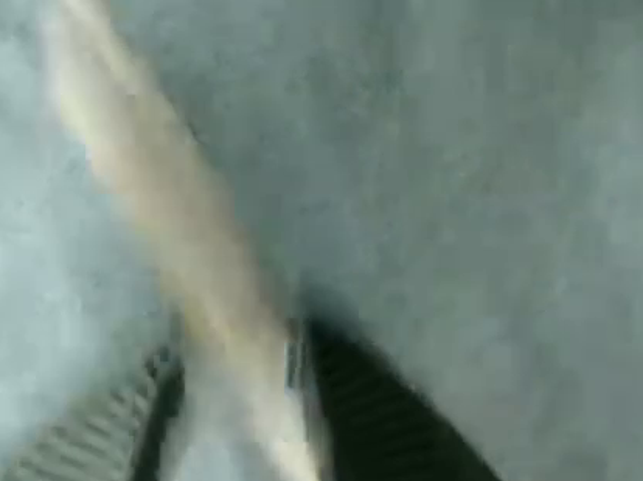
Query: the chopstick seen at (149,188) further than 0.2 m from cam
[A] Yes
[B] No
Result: B
